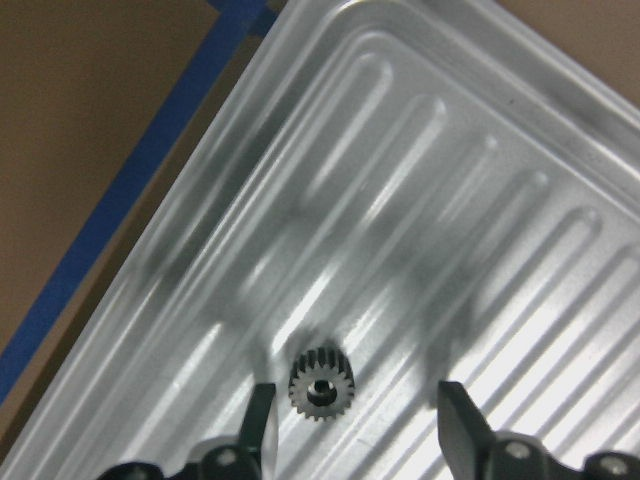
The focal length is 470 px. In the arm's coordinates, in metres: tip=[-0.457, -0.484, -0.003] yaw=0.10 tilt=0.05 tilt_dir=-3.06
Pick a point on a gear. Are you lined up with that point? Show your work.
Gear: at (321, 382)
Spot straight below the gripper: (356, 407)
Offset right in the image ≈ -0.012 m
Offset up in the image ≈ 0.012 m
Image right, in the arm's axes = (cos(yaw), sin(yaw)) = (cos(0.10), sin(0.10)) = (0.995, 0.100)
Image up, in the arm's axes = (-sin(yaw), cos(yaw)) = (-0.100, 0.995)
Move = offset right × image right + offset up × image up = -0.012 × (0.995, 0.100) + 0.012 × (-0.100, 0.995) = (-0.013, 0.011) m
Target = tip + move = (-0.457, -0.484) + (-0.013, 0.011) = (-0.470, -0.473) m
Distance to move = √((-0.013)² + 0.011²) = 0.017 m
Lined up (within 0.02 m)? 0.017 < 0.02, so yes
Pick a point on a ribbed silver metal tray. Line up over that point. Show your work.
Ribbed silver metal tray: at (407, 190)
Spot straight below the gripper: (356, 407)
Offset right in the image ≈ 0.016 m
Offset up in the image ≈ 0.074 m
Image right, in the arm's axes = (cos(yaw), sin(yaw)) = (cos(0.10), sin(0.10)) = (0.995, 0.100)
Image up, in the arm's axes = (-sin(yaw), cos(yaw)) = (-0.100, 0.995)
Move = offset right × image right + offset up × image up = 0.016 × (0.995, 0.100) + 0.074 × (-0.100, 0.995) = (0.009, 0.075) m
Target = tip + move = (-0.457, -0.484) + (0.009, 0.075) = (-0.448, -0.409) m
Distance to move = √(0.009² + 0.075²) = 0.076 m
Lined up to begin with (within 0.02 m)? 0.076 ≥ 0.02, so no
